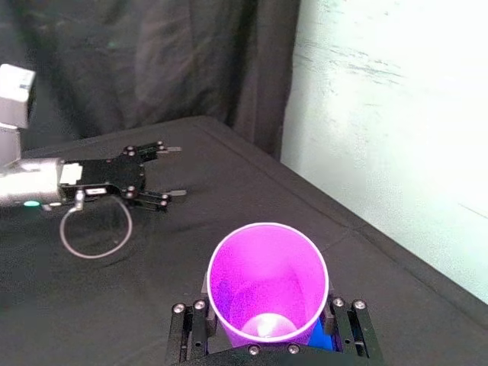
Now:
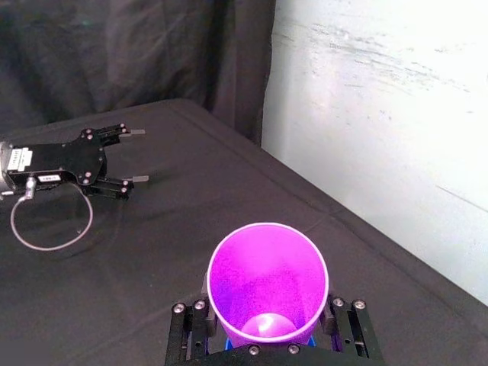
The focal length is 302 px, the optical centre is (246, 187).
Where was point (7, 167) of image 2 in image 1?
[59, 181]
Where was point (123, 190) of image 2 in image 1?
[163, 203]
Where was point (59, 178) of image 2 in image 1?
[104, 191]
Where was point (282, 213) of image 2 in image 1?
[307, 227]
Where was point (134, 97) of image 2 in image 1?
[161, 115]
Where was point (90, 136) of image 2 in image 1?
[132, 153]
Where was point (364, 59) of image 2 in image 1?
[383, 80]
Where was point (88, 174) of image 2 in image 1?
[131, 188]
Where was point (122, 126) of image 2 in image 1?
[159, 143]
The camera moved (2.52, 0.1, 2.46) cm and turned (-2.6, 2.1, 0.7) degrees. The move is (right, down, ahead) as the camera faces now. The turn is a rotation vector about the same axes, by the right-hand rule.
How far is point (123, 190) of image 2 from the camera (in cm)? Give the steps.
Match in image 1: (163, 203)
Lens distortion: small
Corrected for the turn = (163, 203) rotated by (2.6, -2.1, -0.7) degrees = (151, 190)
Disparity in x = 151 − 123 = 28 px
Pixels from centre = 151 − 246 = -95 px
Depth = (focal length × move right − pixels from centre × move ahead) ÷ disparity = (302 × 2.52 − (-95) × 2.46) ÷ 28 = (761.04 − (-233.7)) ÷ 28 = 994.74 ÷ 28 = 35.5 cm
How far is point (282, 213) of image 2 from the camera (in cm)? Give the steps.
Match in image 1: (307, 227)
Lens distortion: small
Corrected for the turn = (307, 227) rotated by (2.6, -2.1, -0.7) degrees = (296, 212)
Disparity in x = 296 − 282 = 14 px
Pixels from centre = 296 − 246 = 50 px
Depth = (focal length × move right − pixels from centre × move ahead) ÷ disparity = (302 × 2.52 − 50 × 2.46) ÷ 14 = (761.04 − 123) ÷ 14 = 638.04 ÷ 14 = 45.6 cm
